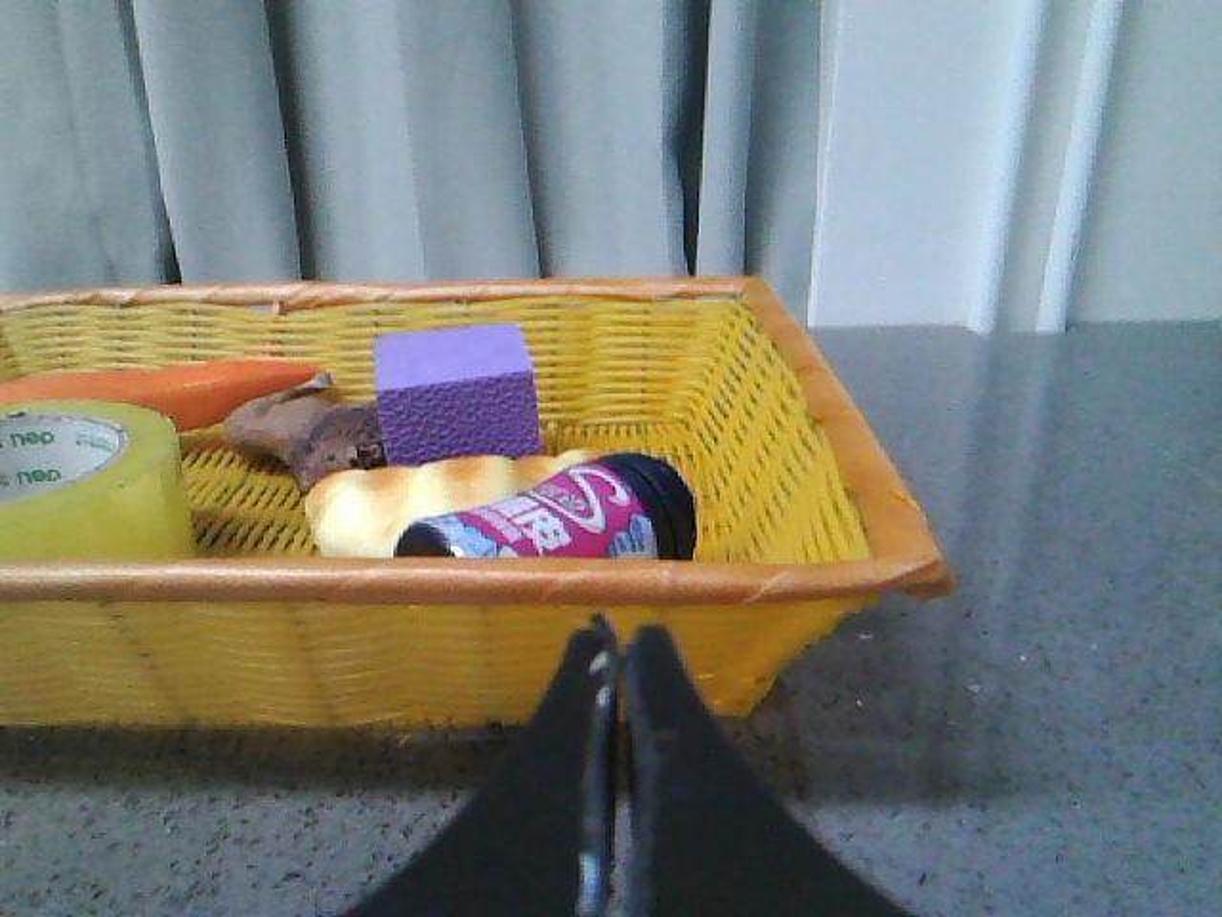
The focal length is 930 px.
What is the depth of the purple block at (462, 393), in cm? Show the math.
True size ≈ 5.7 cm
Edge pixels: (377, 402), (532, 387)
Size in pixels = √((532 - 377)² + (402 - 387)²) = 156 px
Distance from the camera = focal length × true size / size in pixels = 930 × 5.7 / 156 = 34.0 cm
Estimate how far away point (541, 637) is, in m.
0.21
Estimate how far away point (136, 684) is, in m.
0.23
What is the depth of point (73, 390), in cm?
39.6
